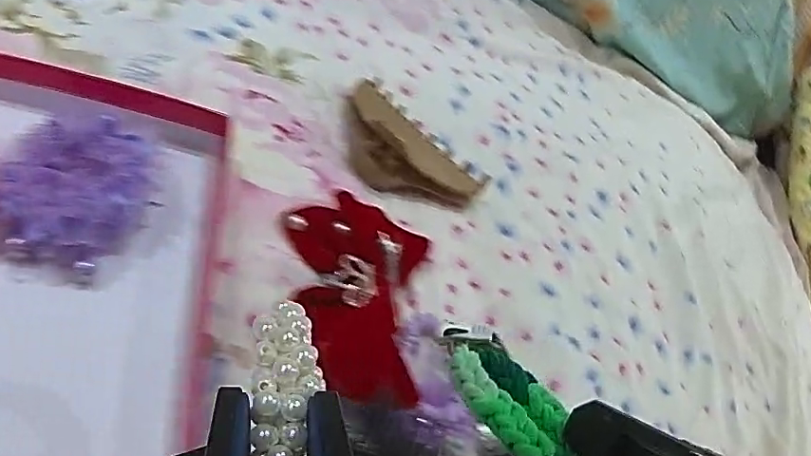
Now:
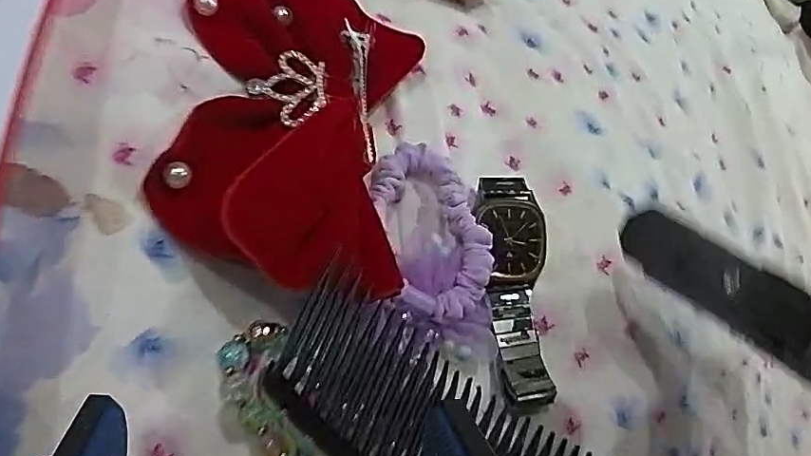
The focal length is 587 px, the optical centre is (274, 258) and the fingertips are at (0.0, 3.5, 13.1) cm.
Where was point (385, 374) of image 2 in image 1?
[411, 453]
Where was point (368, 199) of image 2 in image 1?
[396, 349]
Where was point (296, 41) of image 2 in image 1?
[351, 246]
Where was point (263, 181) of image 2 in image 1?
[338, 342]
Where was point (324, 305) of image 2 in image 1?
[374, 416]
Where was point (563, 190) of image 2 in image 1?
[525, 337]
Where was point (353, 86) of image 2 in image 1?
[387, 278]
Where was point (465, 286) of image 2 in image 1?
[458, 401]
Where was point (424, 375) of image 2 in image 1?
out of view
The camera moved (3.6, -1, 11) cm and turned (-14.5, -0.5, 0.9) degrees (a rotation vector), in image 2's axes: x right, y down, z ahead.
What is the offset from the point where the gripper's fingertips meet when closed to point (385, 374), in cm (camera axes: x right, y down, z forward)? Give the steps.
Same point in image 1: (411, 453)
Lens distortion: too large to triangulate
Depth by eye ~ 15.8 cm
Right of the camera = (x - centre x) * depth / focal length = (385 - 274) * 15.8 / 587 = 3.0 cm
Down from the camera = (y - centre y) * depth / focal length = (374 - 258) * 15.8 / 587 = 3.1 cm
From the fingertips = (right, down, depth) - fingertips = (3.0, 3.1, 15.8) - (0.0, 3.5, 13.1) = (3.0, -0.4, 2.7) cm
Between the fingers? no
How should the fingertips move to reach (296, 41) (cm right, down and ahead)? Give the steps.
Same point in image 1: (351, 246)
Lens distortion: small
Corrected for the turn = (351, 246) rotated by (14.5, 0.5, -0.9) degrees = (358, 92)
Parallax in x = 358 - 296 = 62 px
Pixels from centre = 358 - 274 = 84 px
Depth = (focal length * move right - pixels from centre * move ahead) / parallax = (587 * 3.6 - 84 * 11) / 62 = (2113.2 - 924) / 62 = 1189.2 / 62 = 19.2 cm
Right of the camera ~ 0.8 cm
Down from the camera ~ -7.4 cm
From the fingertips = (right, down, depth) - fingertips = (0.8, -7.4, 19.2) - (0.0, 3.5, 13.1) = (0.8, -10.9, 6.1) cm
Between the fingers? no
